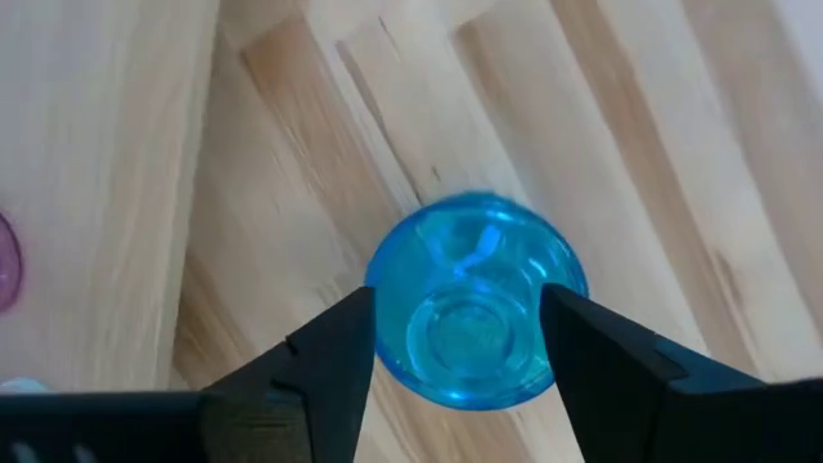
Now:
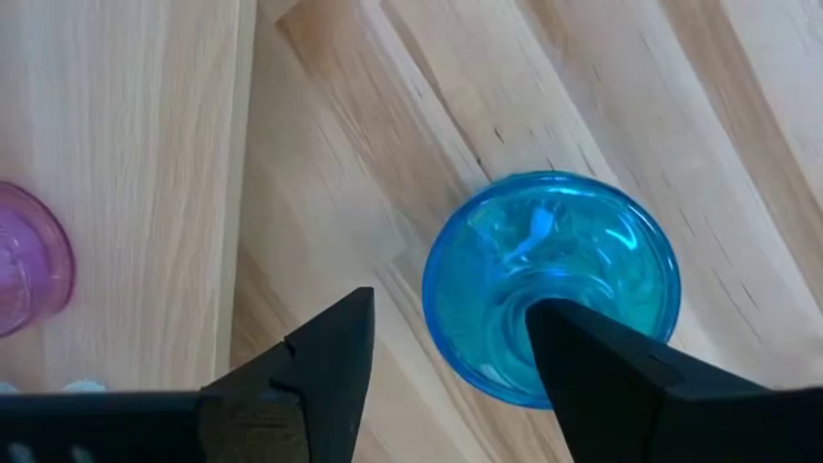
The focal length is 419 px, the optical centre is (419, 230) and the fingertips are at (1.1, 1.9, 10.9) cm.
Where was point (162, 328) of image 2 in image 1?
[107, 333]
